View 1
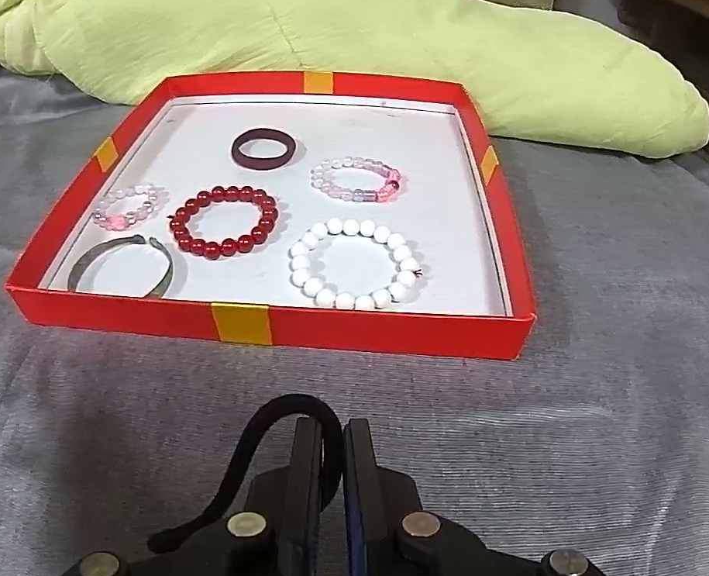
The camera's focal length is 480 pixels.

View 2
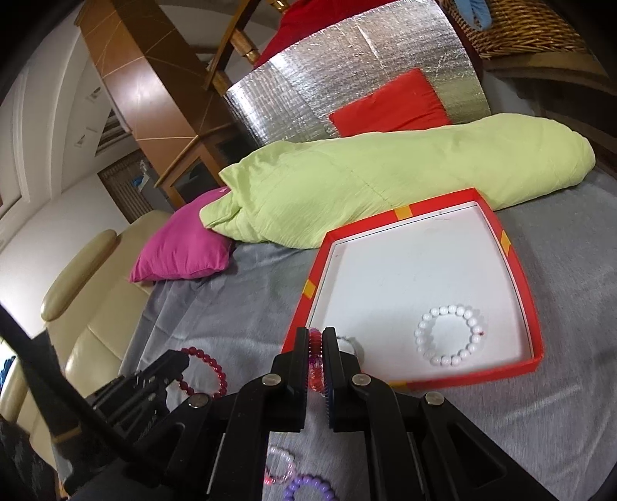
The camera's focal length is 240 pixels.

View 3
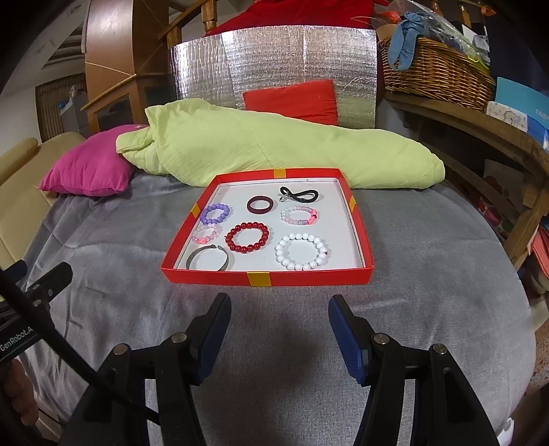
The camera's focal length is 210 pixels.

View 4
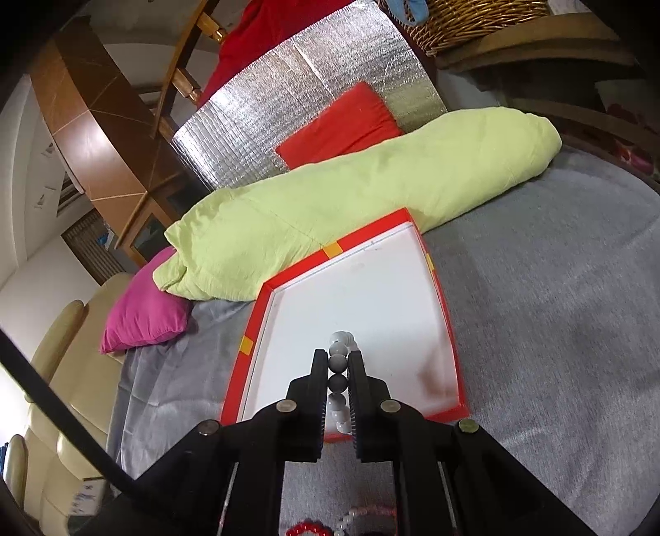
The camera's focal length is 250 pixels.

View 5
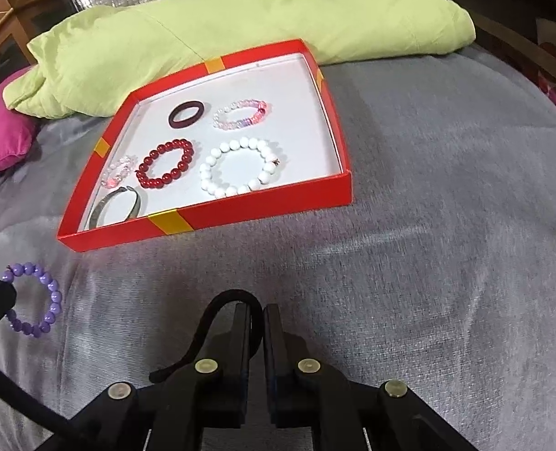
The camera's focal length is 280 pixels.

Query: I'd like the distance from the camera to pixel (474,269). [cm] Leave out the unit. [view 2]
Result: 21.9
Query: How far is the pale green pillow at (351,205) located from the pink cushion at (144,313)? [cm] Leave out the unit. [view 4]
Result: 61.8
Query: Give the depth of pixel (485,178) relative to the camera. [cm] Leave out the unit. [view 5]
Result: 18.3
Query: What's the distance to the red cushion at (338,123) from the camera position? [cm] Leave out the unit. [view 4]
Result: 69.9
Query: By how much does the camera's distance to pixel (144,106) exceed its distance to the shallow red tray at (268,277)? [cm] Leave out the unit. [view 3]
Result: 44.9
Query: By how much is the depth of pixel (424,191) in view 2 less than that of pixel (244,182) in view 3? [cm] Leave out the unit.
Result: 11.7
